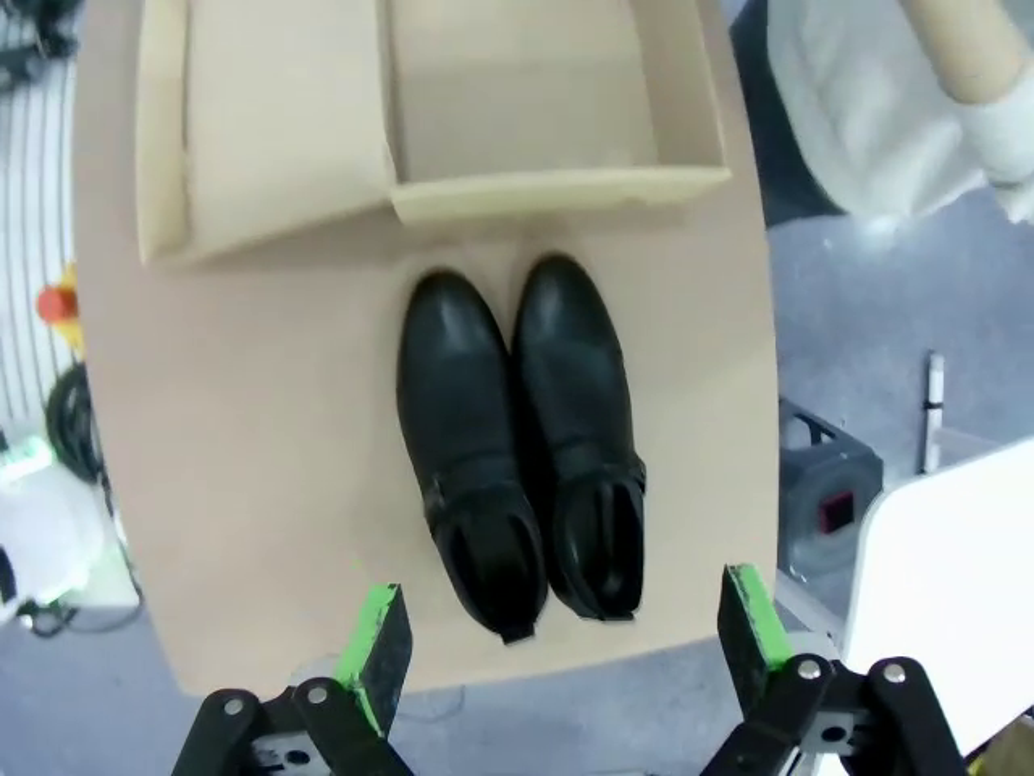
The 3D distance between the box located at <332, 109> and the shoe located at <454, 375> comes to 23.5 cm.
The distance from the camera to the shoe located at <454, 375> is 39.8 cm.
The actual length of the shoe located at <454, 375> is close to 25.4 cm.
